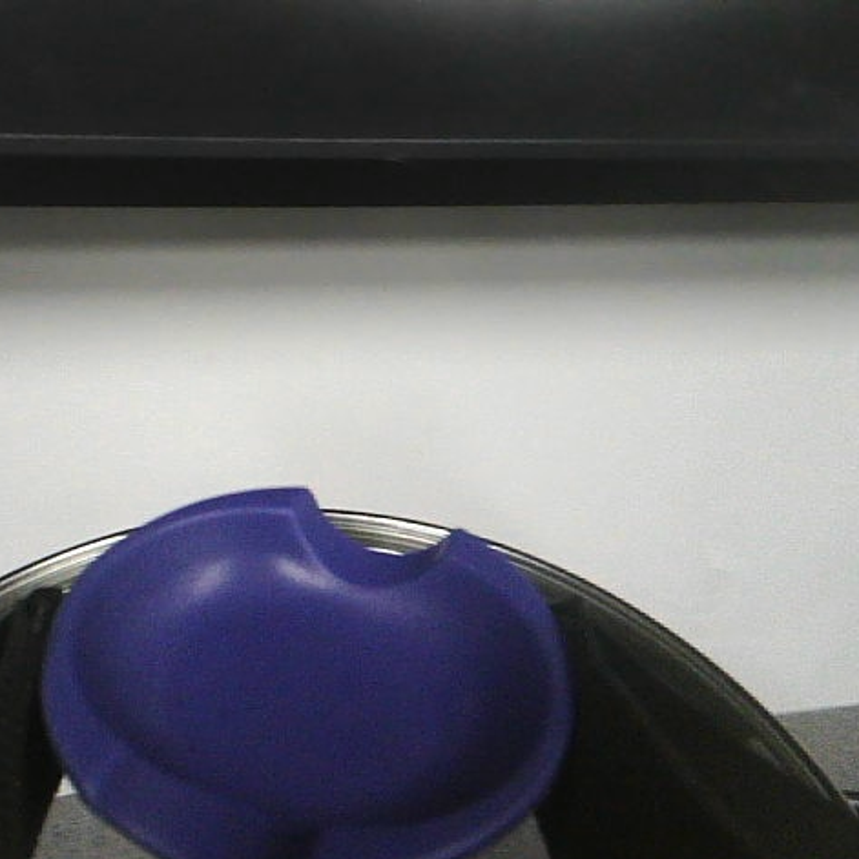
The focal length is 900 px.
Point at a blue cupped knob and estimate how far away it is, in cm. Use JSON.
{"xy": [281, 697], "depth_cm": 10.5}
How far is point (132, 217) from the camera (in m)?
0.359
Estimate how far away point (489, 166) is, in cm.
31.2
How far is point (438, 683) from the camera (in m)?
0.106
